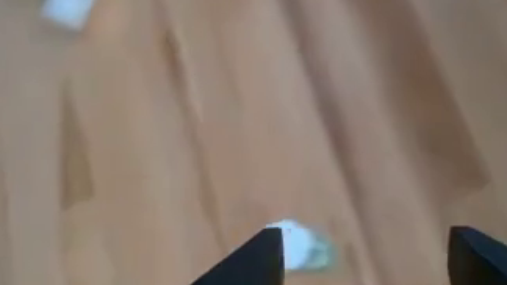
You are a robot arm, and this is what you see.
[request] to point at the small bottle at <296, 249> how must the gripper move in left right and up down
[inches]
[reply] left: 1.1, down: 4.1
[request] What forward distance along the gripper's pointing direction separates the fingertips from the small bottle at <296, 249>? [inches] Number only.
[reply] 6.9
